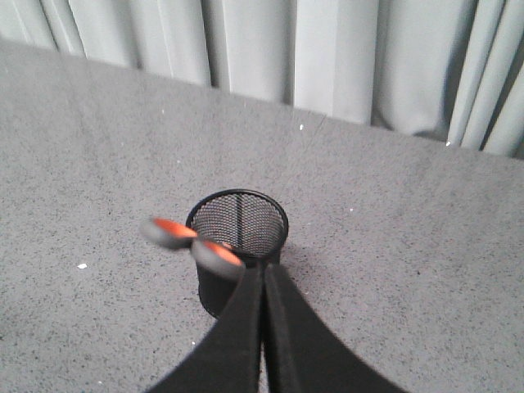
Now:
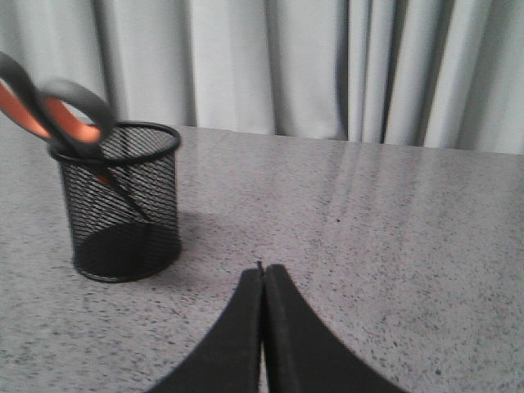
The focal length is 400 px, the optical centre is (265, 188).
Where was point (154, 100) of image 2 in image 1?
[254, 76]
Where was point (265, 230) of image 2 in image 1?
[350, 276]
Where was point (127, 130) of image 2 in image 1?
[241, 196]
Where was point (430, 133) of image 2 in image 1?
out of view
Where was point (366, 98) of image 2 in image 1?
[476, 102]
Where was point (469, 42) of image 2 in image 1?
out of view
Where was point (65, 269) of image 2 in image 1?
[192, 301]
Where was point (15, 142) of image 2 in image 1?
[134, 120]
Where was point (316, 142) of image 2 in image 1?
[411, 144]
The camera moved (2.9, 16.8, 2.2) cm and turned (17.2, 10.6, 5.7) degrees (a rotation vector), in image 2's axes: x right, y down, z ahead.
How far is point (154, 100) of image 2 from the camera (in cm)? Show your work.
In image 1: (254, 76)
Lens distortion: small
With the camera's turn undone = (254, 76) rotated by (-17.2, -10.6, -5.7) degrees = (175, 203)
Parallax in y = 203 - 100 = 103 px
Pixels from centre = 203 - 188 = 15 px
Depth = (focal length × move down - pixels from centre × move ahead) / parallax = (400 × 16.8 - 15 × 2.2) / 103 = (6720 - 33) / 103 = 6687 / 103 = 64.9 cm
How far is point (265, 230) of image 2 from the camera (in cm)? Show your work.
In image 1: (350, 276)
Lens distortion: small
With the camera's turn undone = (350, 276) rotated by (-17.2, -10.6, -5.7) degrees = (295, 405)
Parallax in y = 405 - 230 = 175 px
Pixels from centre = 405 - 188 = 217 px
Depth = (focal length × move down - pixels from centre × move ahead) / parallax = (400 × 16.8 - 217 × 2.2) / 175 = (6720 - 477.4) / 175 = 6242.6 / 175 = 35.7 cm
